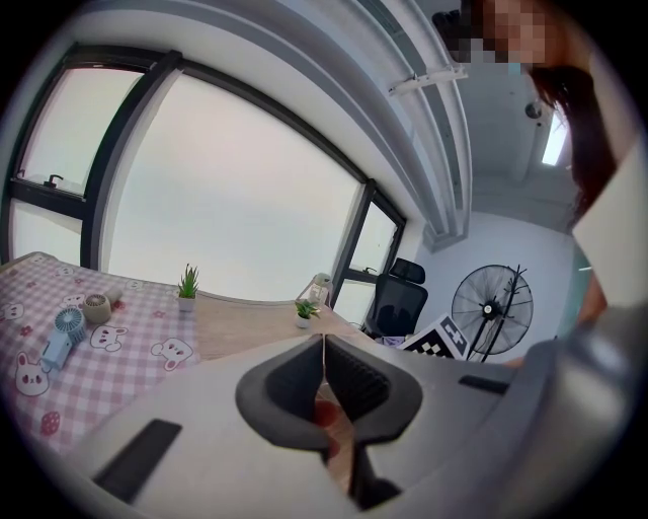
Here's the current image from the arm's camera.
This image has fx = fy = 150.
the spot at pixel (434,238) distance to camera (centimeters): 228.4
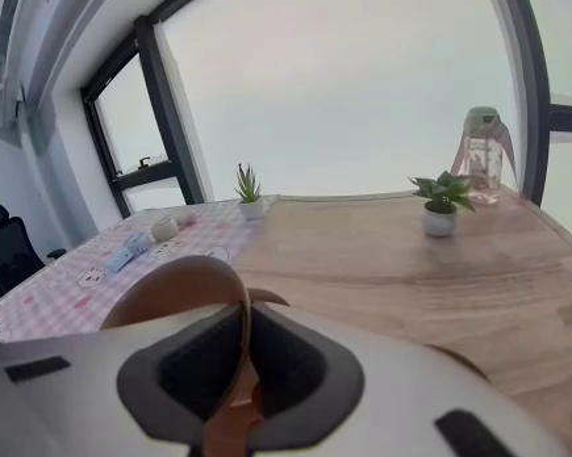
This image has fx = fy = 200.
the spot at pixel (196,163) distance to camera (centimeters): 100.8
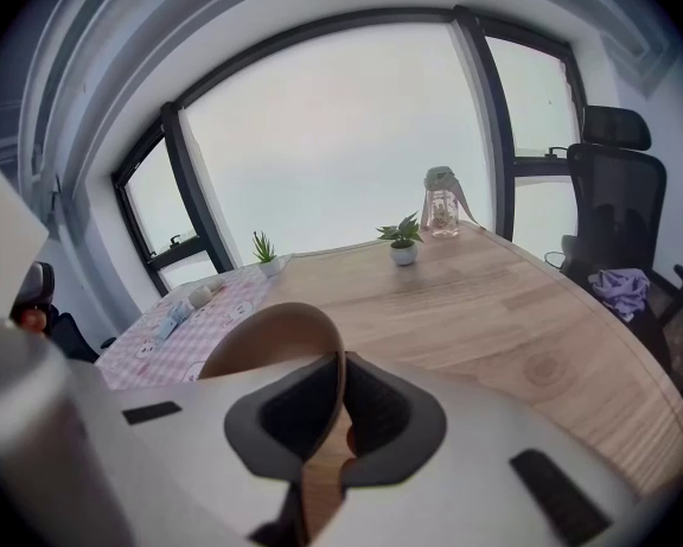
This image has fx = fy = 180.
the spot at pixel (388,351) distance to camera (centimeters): 20.9
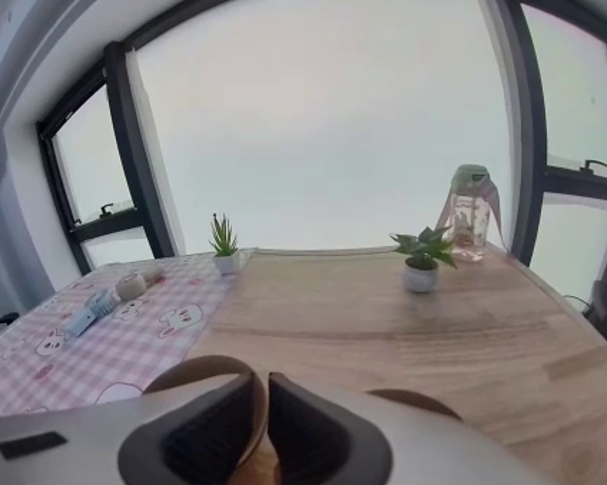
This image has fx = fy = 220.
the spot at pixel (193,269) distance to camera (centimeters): 52.2
